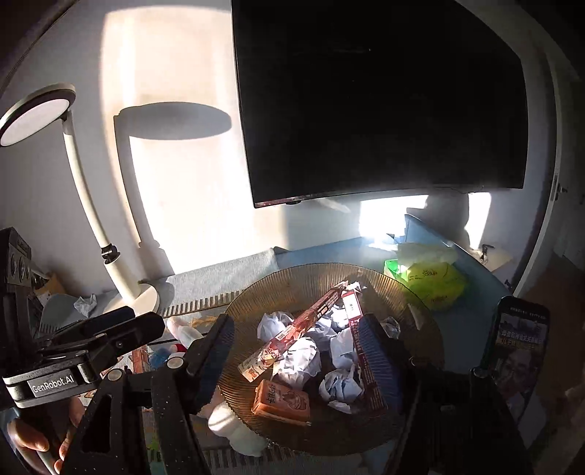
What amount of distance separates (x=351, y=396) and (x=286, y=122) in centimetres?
34.8

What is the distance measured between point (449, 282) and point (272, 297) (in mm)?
286

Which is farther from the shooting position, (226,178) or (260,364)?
(226,178)

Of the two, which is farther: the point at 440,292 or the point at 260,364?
the point at 440,292

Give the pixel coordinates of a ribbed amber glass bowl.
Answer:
[311,274]

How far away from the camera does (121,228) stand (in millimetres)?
379

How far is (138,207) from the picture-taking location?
372 mm

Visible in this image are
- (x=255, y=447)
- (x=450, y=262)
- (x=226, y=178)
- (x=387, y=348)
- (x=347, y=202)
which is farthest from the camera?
(x=347, y=202)

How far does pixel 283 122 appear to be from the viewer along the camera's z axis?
0.892 feet

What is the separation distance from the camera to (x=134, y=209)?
371 millimetres

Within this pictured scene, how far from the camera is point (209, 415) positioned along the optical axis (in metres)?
0.209

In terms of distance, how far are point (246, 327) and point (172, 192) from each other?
297mm

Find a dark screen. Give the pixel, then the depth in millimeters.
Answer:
(384, 91), 268 millimeters

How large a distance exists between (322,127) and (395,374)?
1.047 feet

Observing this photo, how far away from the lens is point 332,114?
0.278m

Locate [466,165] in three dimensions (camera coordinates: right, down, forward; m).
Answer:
(0.400, -0.219, 0.377)

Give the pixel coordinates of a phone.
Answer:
(519,351)

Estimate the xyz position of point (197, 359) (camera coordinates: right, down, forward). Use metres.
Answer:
(-0.038, 0.039, 0.076)

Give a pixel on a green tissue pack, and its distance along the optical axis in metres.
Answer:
(428, 281), 0.310 metres

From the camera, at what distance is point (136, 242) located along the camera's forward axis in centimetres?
40.7

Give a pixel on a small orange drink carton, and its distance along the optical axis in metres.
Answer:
(282,400), 0.199 metres

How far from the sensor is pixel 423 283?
0.308 meters
